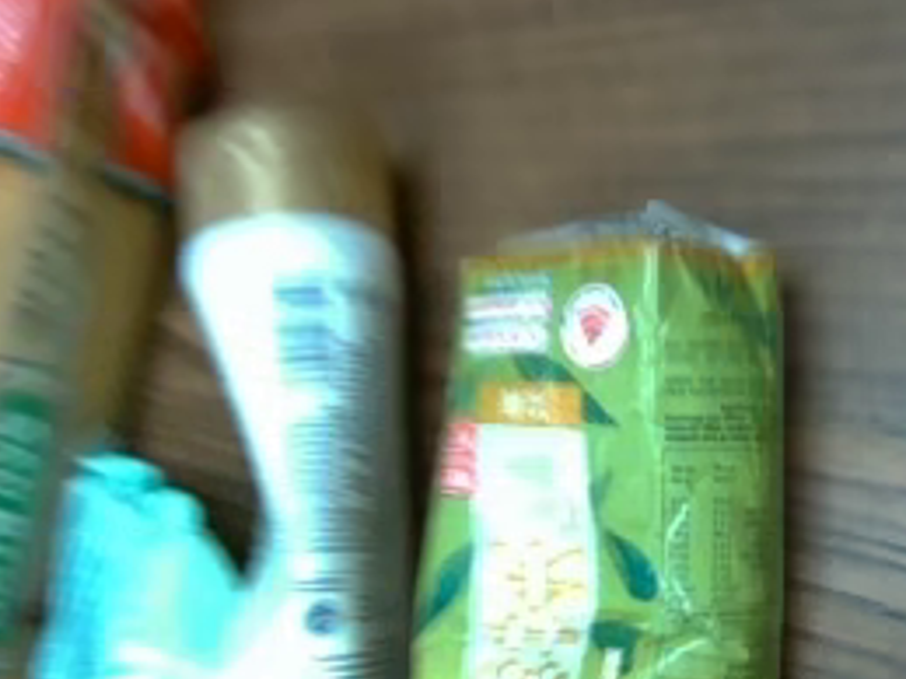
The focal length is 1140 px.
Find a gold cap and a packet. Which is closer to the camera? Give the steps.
Gold cap: at (278, 159), depth ~ 23.6 cm
Packet: at (603, 551), depth ~ 20.3 cm
Depths: 20.3 < 23.6
Answer: packet
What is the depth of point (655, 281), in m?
0.192
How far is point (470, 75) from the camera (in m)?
0.268
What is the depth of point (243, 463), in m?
0.293
